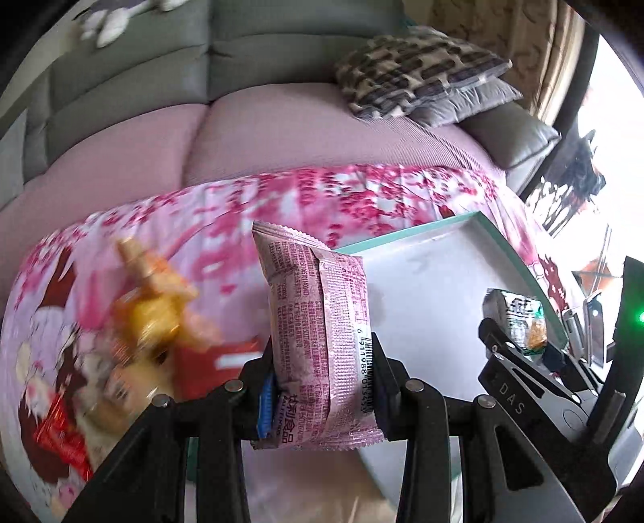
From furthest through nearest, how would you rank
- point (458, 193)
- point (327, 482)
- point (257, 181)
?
point (458, 193) → point (257, 181) → point (327, 482)

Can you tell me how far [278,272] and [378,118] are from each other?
1.705 feet

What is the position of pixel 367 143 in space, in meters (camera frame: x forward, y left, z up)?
(0.409, -0.087, 0.249)

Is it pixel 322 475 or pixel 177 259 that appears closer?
pixel 322 475

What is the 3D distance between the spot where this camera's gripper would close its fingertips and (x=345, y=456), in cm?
11.8

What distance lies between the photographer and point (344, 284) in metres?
0.101

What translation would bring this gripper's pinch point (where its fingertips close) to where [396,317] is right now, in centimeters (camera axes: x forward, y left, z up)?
(10.1, -7.4, -0.5)

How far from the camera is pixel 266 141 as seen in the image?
1.284ft

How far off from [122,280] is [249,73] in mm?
779

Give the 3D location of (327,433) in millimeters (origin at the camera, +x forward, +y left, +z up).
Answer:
(82, -2, -61)

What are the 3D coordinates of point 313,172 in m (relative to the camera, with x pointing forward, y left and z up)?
(0.346, 0.011, 0.156)

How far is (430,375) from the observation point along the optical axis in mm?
201

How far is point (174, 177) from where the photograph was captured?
1.257 feet

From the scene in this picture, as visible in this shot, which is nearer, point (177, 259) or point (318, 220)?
point (177, 259)

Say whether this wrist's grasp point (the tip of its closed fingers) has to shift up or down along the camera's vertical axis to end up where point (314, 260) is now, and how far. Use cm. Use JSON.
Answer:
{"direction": "up", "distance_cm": 4.1}

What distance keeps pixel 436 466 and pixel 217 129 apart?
58.5 cm

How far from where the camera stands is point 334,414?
0.267 feet

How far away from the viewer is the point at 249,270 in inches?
9.69

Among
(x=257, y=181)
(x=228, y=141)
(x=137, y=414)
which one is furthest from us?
(x=228, y=141)

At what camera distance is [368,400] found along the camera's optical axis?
0.089 meters

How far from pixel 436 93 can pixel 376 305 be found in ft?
1.677

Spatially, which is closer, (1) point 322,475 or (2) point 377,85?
(1) point 322,475

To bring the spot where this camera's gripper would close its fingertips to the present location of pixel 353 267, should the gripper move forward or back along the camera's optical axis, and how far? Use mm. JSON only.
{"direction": "back", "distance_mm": 23}

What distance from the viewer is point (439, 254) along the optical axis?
28.0 cm

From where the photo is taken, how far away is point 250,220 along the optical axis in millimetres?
282

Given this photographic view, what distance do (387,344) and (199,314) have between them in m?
0.180

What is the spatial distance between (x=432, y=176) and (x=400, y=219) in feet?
0.512
